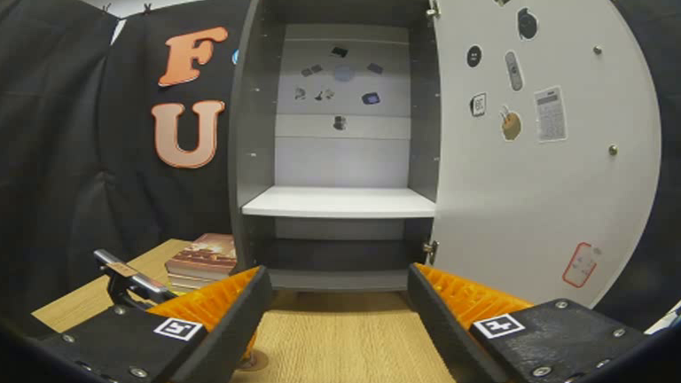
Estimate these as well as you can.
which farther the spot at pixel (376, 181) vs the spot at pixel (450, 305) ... spot at pixel (376, 181)
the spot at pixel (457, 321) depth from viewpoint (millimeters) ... 87
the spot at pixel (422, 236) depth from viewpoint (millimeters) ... 667
